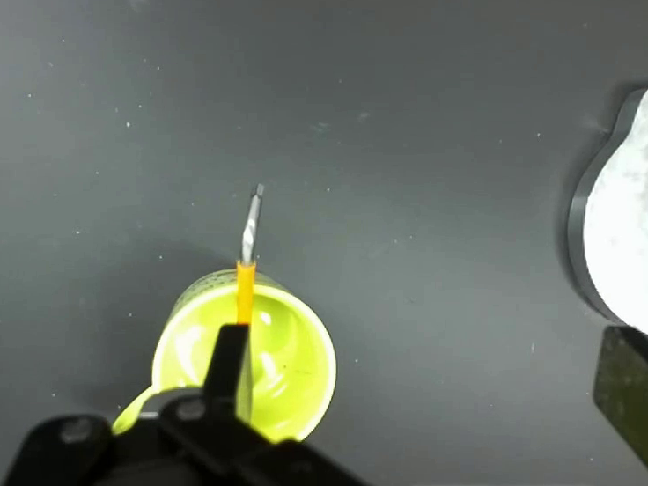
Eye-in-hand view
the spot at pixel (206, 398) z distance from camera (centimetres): 12
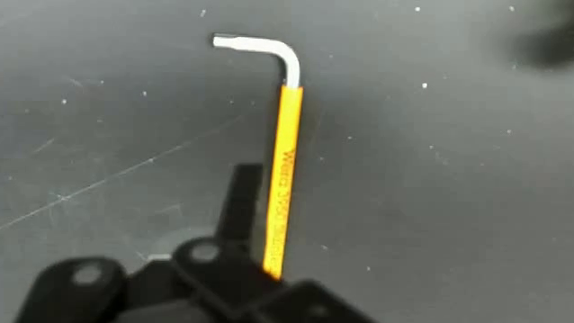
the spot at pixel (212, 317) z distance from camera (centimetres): 11
